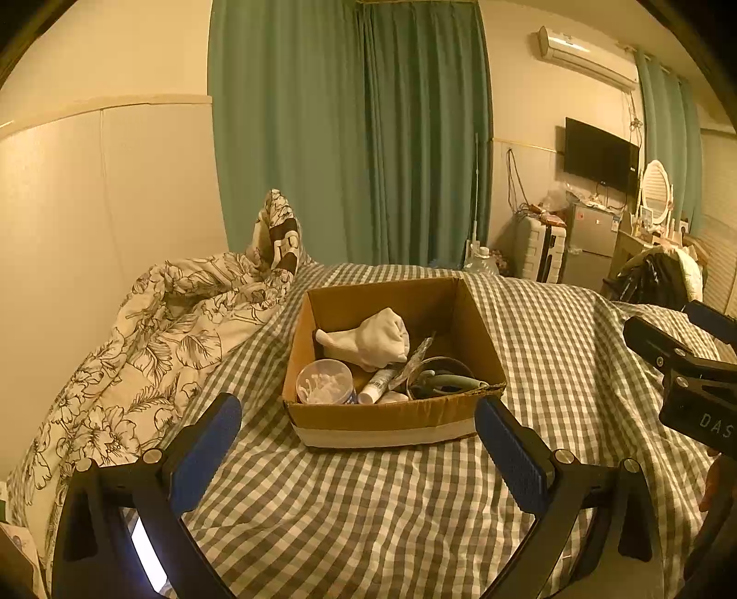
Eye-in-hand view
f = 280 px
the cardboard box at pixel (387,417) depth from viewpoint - 24.9 centimeters
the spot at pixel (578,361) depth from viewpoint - 35.9 centimeters
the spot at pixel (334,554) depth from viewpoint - 17.8 centimeters
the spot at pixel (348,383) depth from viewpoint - 29.1 centimeters
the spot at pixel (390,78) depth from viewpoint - 161.5 centimeters
